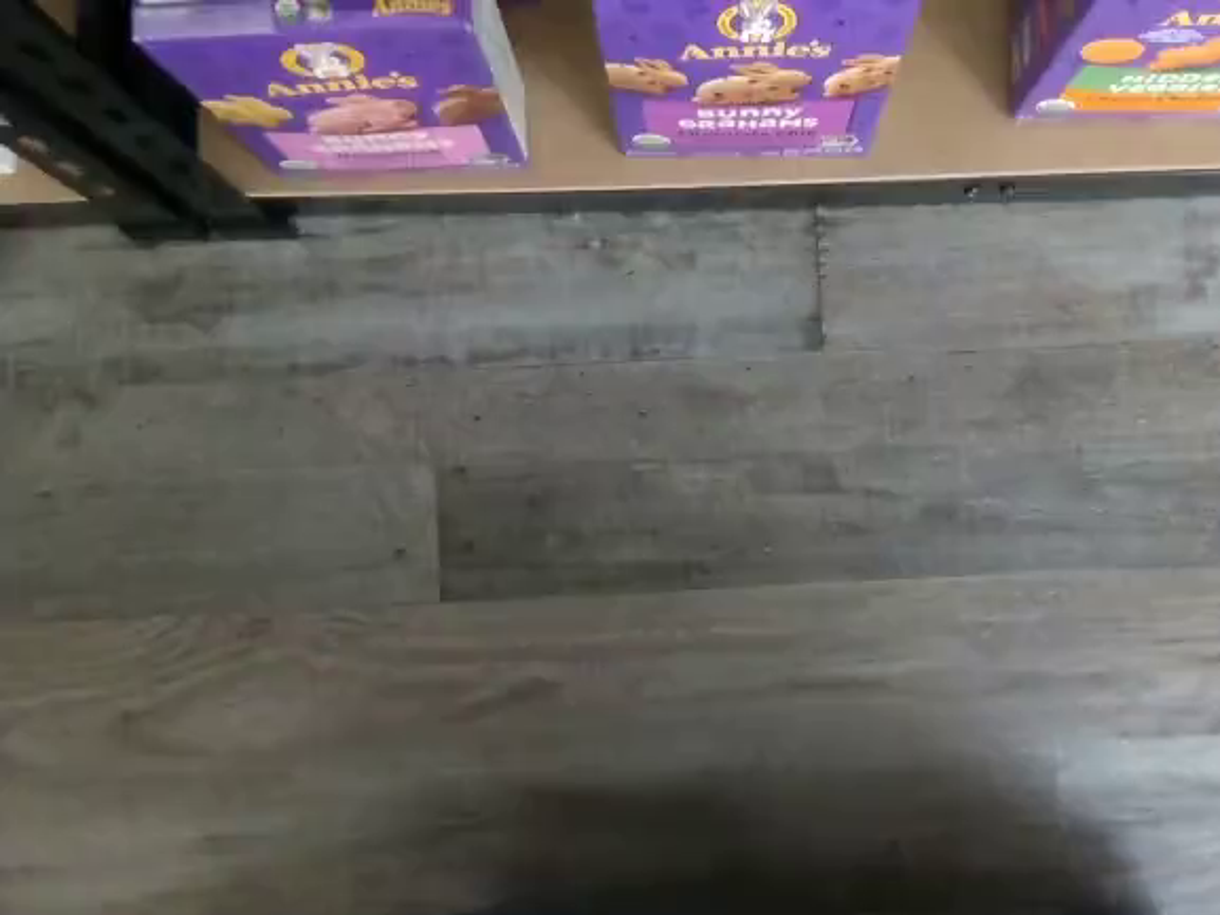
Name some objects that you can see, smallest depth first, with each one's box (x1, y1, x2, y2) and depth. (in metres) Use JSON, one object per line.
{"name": "purple snack box", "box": [133, 0, 526, 173], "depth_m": 0.576}
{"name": "purple snack box", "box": [594, 0, 920, 156], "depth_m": 0.611}

